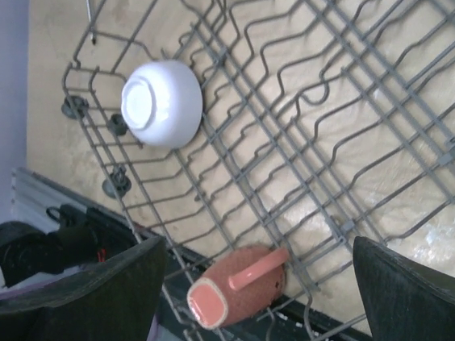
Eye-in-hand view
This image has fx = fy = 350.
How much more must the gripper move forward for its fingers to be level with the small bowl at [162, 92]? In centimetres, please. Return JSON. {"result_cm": 25.3}
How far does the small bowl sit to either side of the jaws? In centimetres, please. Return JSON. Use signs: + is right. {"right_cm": -10.5}
